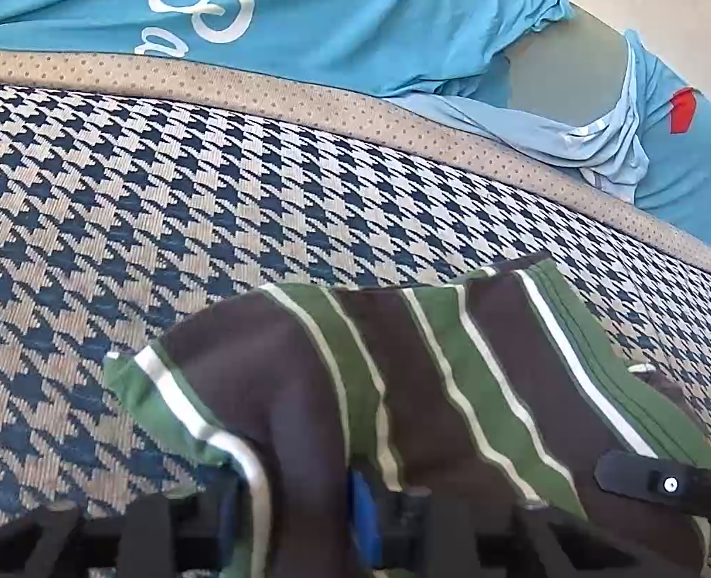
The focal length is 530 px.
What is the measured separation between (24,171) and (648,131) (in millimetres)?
543

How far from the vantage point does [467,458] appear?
182 millimetres

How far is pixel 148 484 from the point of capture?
164 millimetres

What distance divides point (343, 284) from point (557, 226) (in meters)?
0.23

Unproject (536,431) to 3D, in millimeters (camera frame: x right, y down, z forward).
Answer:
(74, 55, 199)

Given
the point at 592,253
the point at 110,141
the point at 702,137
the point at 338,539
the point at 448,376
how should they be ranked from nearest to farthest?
the point at 338,539 < the point at 448,376 < the point at 110,141 < the point at 592,253 < the point at 702,137

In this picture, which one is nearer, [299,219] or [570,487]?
[570,487]

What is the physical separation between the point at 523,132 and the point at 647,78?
173mm

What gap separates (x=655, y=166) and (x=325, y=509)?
0.53 m

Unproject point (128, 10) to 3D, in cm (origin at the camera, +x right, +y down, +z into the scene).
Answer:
(-15.4, -20.6, 31.6)

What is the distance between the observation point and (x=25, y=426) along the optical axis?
0.16m

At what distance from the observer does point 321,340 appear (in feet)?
0.48

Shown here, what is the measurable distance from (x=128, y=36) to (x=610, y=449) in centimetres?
38.4

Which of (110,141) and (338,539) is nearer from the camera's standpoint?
(338,539)

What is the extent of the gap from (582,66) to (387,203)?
10.36 inches

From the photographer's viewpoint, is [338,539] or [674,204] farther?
[674,204]

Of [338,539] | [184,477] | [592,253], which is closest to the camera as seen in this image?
[338,539]

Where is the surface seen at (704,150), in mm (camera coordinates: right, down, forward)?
(410, -171, 503)

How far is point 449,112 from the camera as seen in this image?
403 millimetres

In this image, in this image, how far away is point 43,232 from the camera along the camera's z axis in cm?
21.6

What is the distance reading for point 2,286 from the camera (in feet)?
0.62

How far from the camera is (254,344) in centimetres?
13.9

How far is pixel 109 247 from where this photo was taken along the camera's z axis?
226mm
